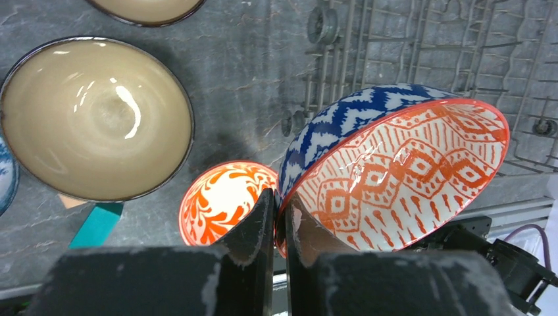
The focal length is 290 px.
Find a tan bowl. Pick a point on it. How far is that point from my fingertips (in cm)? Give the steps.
Where the fingertips would meet: pixel (279, 194), depth ≈ 14.9 cm
Tan bowl: pixel (97, 118), depth ≈ 25.9 cm
Forward = object depth − fingertip depth = 25.9 − 14.9 = 11.0 cm
Right of the fingertips ≈ -16.8 cm
Down from the fingertips ≈ -5.6 cm
Distance = √(forward² + right² + down²) = √(11.0² + (-16.8)² + (-5.6)²) = 20.8 cm
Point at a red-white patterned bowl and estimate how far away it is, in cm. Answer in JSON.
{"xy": [401, 174], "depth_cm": 17.7}
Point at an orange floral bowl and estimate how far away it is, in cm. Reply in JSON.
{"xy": [222, 195], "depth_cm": 32.1}
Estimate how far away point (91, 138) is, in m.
0.258
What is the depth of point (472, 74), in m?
0.422
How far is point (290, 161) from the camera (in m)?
0.116
